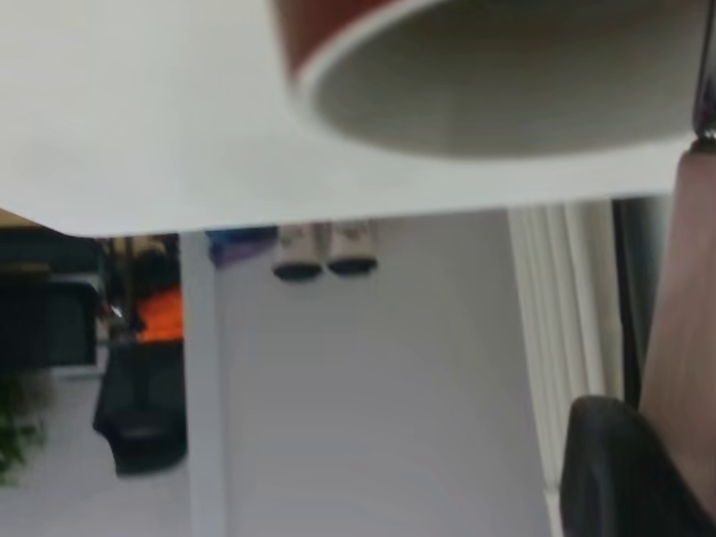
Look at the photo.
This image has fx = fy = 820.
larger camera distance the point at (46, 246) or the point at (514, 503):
The point at (46, 246).
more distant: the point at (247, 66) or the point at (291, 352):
The point at (291, 352).
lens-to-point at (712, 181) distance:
0.12 meters.
